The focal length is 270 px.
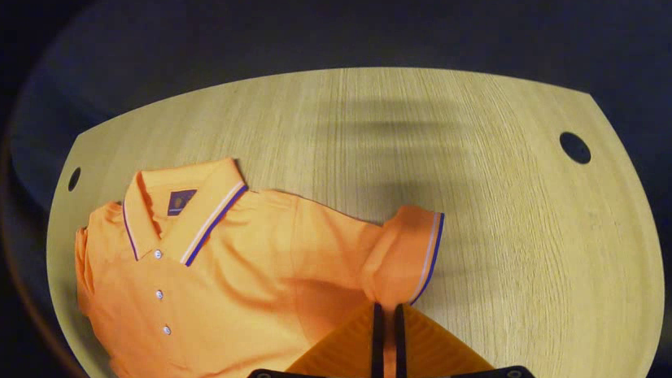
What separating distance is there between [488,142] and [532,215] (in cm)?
9.8

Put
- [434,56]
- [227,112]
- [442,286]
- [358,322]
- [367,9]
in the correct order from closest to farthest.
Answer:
1. [358,322]
2. [442,286]
3. [367,9]
4. [434,56]
5. [227,112]

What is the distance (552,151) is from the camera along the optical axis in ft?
0.730

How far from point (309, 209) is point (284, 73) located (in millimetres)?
229

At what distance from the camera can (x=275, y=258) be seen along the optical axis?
0.673ft

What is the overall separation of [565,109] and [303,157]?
1.221 ft

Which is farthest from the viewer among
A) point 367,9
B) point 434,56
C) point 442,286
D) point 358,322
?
point 434,56

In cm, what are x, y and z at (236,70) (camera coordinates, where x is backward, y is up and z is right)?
(-30.8, 18.3, -14.5)

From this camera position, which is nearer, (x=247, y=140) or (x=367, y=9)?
(x=367, y=9)

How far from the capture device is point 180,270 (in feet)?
0.664

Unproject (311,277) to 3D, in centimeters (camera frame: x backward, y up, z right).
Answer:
(-19.2, -7.7, -2.1)

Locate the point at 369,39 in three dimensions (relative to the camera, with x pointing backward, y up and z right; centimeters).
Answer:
(-25.2, 19.5, 3.0)

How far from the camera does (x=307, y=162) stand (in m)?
0.247

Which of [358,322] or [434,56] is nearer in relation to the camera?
[358,322]

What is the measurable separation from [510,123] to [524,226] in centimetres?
14.4

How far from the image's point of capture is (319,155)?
0.821ft

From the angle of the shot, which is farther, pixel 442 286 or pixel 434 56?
pixel 434 56

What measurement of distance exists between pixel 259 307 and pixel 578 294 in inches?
11.44

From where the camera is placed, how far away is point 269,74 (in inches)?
12.72

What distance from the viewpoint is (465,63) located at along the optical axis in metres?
0.272

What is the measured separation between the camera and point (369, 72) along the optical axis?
30.5 centimetres

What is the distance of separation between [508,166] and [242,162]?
27.3 cm

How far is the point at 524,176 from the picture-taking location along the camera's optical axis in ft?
0.697
